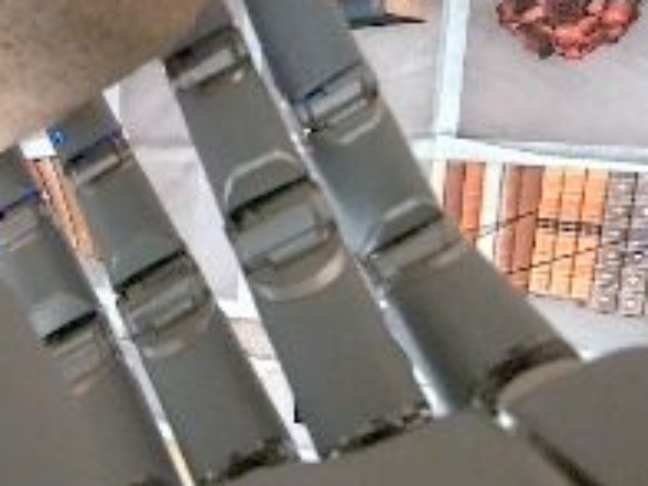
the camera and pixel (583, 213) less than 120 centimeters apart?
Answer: Yep.
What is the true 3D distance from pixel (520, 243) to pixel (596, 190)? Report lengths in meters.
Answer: Close to 0.066 meters.
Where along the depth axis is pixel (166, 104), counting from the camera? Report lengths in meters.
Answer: The camera is 0.729 meters from pixel (166, 104).
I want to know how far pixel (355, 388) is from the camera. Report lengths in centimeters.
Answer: About 10.8 centimeters from the camera.
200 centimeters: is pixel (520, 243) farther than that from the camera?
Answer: Nope.
